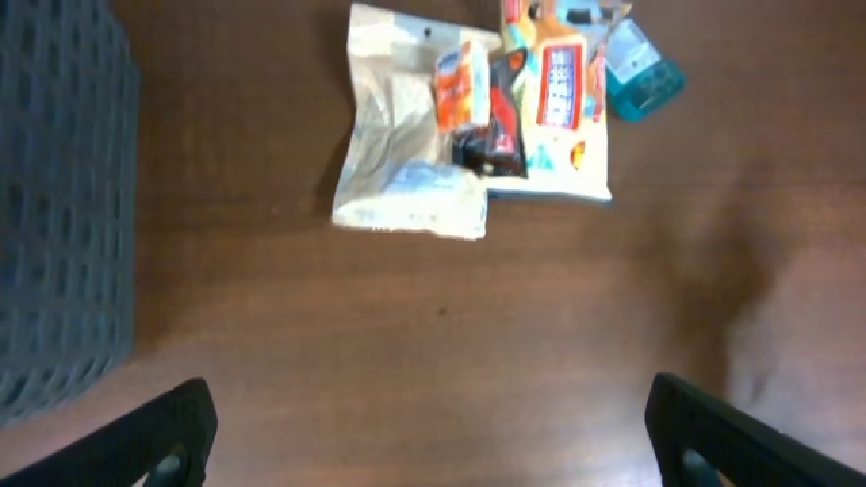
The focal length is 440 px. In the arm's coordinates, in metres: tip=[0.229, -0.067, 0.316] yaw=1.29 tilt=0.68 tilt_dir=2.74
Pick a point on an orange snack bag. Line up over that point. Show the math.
Orange snack bag: at (464, 62)
Spot straight below the gripper: (399, 355)
Gap right in the picture: about 0.052 m
Gap up in the picture: about 0.262 m
Picture right, in the arm's axes = (cos(yaw), sin(yaw)) = (cos(1.29), sin(1.29)) = (0.277, 0.961)
Picture up, in the arm's axes = (-sin(yaw), cos(yaw)) = (-0.961, 0.277)
Move = gap right * picture right + gap up * picture up = 0.052 * (0.277, 0.961) + 0.262 * (-0.961, 0.277) = (-0.237, 0.123) m
Target = tip + move = (0.229, -0.067) + (-0.237, 0.123) = (-0.008, 0.056) m
Distance to move = sqrt((-0.237)^2 + 0.123^2) = 0.267 m
Lined up already (within 0.02 m)? 0.267 >= 0.02, so no
